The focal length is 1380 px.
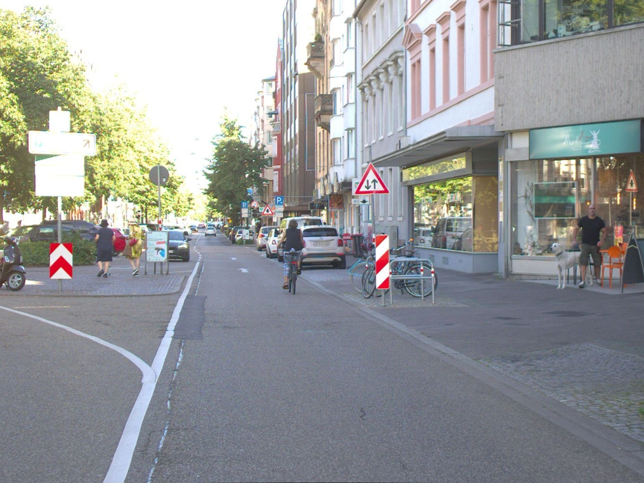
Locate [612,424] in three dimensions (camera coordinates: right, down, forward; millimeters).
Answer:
(2183, 1365, 10402)

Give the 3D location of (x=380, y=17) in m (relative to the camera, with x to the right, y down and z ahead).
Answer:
(2.74, -10.45, 64.74)

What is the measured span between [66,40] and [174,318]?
43638 millimetres

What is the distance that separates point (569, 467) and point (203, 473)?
2.26 meters

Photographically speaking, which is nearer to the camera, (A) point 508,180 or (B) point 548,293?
(B) point 548,293

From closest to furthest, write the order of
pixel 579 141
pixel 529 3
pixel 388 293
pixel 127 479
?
1. pixel 127 479
2. pixel 388 293
3. pixel 579 141
4. pixel 529 3

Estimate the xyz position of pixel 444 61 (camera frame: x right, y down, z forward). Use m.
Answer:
(4.13, -6.04, 46.66)

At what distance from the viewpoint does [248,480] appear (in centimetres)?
797

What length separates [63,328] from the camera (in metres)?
19.0

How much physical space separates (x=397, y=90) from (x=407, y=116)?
15.8 feet

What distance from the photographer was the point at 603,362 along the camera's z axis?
14774 mm

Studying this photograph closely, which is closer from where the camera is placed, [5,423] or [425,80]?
[5,423]

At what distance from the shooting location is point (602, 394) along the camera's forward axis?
12.1m

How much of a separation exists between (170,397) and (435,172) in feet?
117

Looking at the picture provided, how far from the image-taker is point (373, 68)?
221ft

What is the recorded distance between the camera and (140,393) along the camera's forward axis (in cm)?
1202

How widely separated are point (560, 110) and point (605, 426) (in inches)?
892

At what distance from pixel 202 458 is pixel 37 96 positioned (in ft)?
151

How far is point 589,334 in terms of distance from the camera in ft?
59.1

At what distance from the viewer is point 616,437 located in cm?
966

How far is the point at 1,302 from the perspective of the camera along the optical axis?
82.3 ft

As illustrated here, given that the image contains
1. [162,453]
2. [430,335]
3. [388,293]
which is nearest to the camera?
[162,453]

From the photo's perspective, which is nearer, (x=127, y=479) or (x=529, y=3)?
(x=127, y=479)
